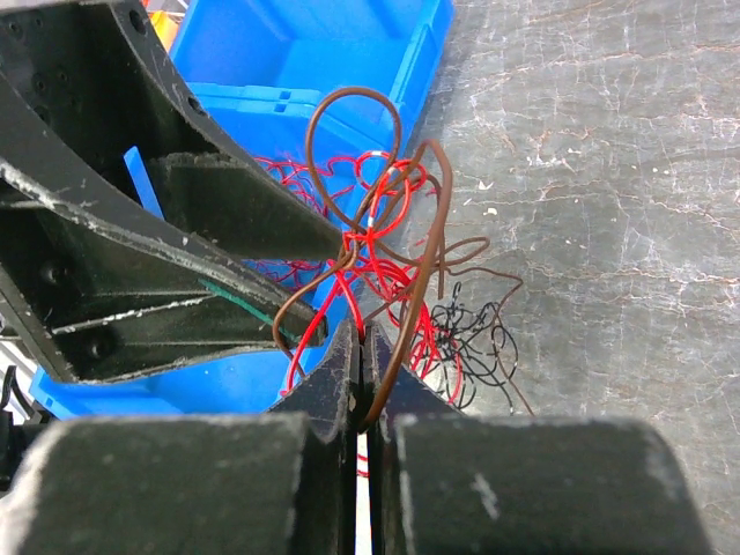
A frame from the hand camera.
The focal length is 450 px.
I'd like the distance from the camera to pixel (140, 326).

14.9 cm

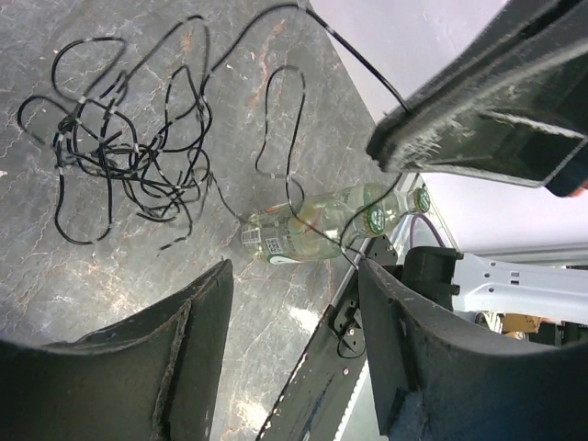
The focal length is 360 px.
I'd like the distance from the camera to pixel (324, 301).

50.1 cm

